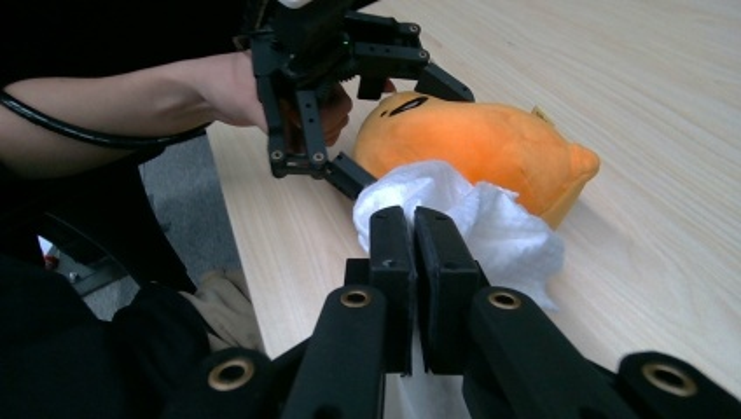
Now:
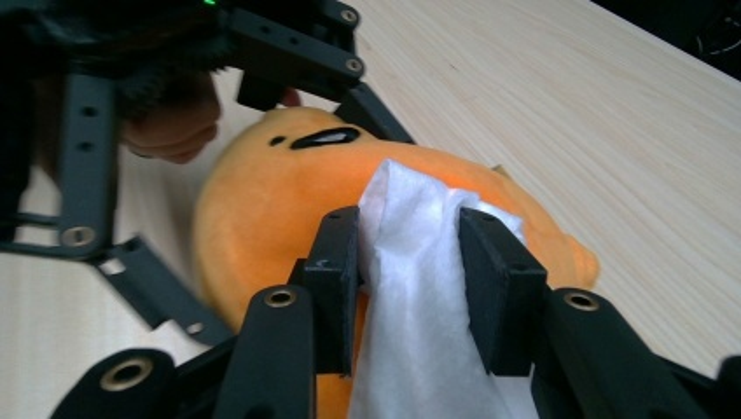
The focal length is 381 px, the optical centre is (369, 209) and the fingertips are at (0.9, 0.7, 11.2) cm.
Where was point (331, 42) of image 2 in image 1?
[406, 45]
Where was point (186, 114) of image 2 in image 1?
[335, 111]
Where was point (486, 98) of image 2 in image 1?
[540, 62]
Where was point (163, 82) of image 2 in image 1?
[329, 88]
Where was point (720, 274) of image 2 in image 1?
out of view
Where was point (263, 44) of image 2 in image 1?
[371, 57]
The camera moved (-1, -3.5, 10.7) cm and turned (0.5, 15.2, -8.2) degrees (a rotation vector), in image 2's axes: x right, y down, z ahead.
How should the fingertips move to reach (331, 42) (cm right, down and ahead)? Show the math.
Same point in image 1: (406, 45)
Lens distortion: small
Without the rotation = (406, 45) rotated by (-0.5, -15.2, 8.2) degrees = (328, 48)
Parallax in y = 48 - 42 = 6 px, too small to triangulate
Estimated depth: about 15.5 cm
Right of the camera = (x - centre x) * depth / focal length = (331 - 369) * 15.5 / 381 = -1.5 cm
Down from the camera = (y - centre y) * depth / focal length = (42 - 209) * 15.5 / 381 = -6.8 cm
From the fingertips = (right, down, depth) - fingertips = (-1.5, -6.8, 15.5) - (0.9, 0.7, 11.2) = (-2.4, -7.5, 4.3) cm
Would the fingertips close on that exact spot? no
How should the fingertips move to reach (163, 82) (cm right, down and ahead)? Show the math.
Same point in image 1: (329, 88)
Lens distortion: small
Without the rotation = (329, 88) rotated by (-0.5, -15.2, 8.2) degrees = (241, 72)
Parallax in x = 241 - 163 = 78 px
Pixels from centre = 241 - 369 = -128 px
Depth = (focal length * move right - pixels from centre * move ahead) / parallax = (381 * (-1) - (-128) * 10.7) / 78 = (-381 - (-1369.6)) / 78 = 988.6 / 78 = 12.7 cm
Right of the camera = (x - centre x) * depth / focal length = (163 - 369) * 12.7 / 381 = -6.9 cm
Down from the camera = (y - centre y) * depth / focal length = (82 - 209) * 12.7 / 381 = -4.2 cm
From the fingertips = (right, down, depth) - fingertips = (-6.9, -4.2, 12.7) - (0.9, 0.7, 11.2) = (-7.8, -4.9, 1.5) cm
Would the fingertips close on that exact spot? no
